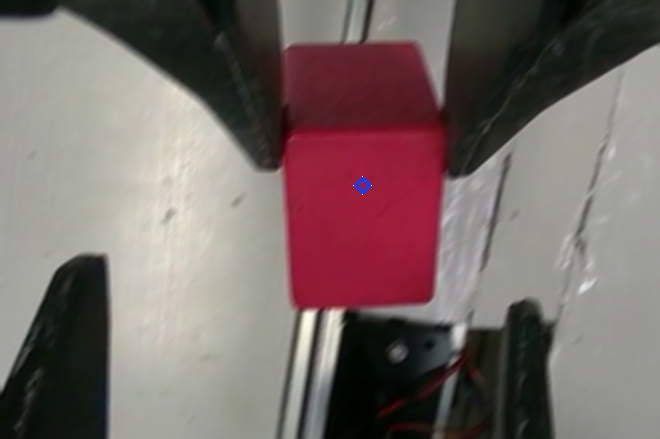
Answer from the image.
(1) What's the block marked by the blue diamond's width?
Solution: 2.9 centimeters
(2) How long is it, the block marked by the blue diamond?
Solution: 5.4 centimeters
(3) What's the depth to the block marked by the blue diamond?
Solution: 14.6 centimeters
